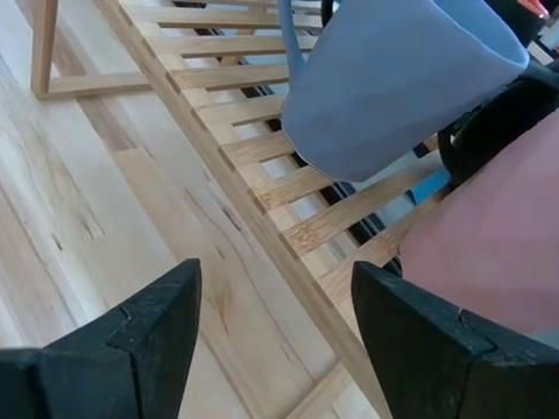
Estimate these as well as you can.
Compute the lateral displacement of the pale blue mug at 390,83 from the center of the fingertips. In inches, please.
2 inches to the right
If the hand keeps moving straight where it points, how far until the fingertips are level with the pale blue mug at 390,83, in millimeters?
About 87 millimeters
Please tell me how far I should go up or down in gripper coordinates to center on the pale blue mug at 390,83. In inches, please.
2 inches up
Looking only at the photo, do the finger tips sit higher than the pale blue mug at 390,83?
No
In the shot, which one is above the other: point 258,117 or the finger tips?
Point 258,117
